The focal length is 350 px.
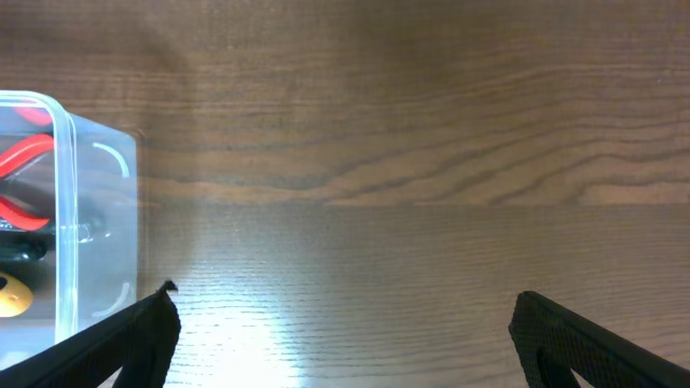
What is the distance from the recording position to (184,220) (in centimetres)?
29.6

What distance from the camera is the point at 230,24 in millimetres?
293

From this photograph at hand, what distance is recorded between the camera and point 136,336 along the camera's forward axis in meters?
0.08

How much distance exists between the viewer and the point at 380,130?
29.9 cm

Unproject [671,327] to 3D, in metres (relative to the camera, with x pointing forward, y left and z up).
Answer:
(0.311, -0.295, -0.120)

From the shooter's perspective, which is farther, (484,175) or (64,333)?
(484,175)

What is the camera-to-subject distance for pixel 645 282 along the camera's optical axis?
1.015 ft

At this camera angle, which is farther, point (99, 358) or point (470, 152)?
point (470, 152)

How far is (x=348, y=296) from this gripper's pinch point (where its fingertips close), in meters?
0.21

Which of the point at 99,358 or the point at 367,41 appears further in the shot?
the point at 367,41

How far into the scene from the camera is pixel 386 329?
0.30m

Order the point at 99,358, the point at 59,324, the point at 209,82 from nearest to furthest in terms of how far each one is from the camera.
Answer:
the point at 99,358, the point at 59,324, the point at 209,82

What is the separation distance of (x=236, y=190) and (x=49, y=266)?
0.557ft

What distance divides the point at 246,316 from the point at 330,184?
0.13m

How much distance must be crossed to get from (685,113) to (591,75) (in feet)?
0.30

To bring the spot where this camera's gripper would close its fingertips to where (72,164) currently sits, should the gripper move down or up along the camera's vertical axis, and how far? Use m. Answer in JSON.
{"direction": "up", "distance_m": 0.051}

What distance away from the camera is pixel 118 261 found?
0.964 feet

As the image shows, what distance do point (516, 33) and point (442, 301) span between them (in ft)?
0.79

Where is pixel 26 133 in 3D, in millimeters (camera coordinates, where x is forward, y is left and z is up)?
(289, 263, 50)

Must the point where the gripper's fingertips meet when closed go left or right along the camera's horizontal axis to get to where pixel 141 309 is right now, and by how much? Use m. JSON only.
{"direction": "left", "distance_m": 0.046}

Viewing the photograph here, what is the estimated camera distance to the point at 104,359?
0.221 ft

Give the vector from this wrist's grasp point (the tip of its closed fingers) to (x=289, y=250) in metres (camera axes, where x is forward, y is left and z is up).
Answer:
(0.204, 0.044, -0.015)

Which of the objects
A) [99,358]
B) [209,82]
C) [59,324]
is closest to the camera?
[99,358]

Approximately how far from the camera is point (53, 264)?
0.29 meters

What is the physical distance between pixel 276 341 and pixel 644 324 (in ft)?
1.07

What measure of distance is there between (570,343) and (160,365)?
95mm

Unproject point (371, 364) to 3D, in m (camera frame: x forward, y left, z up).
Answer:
(0.303, -0.026, -0.150)
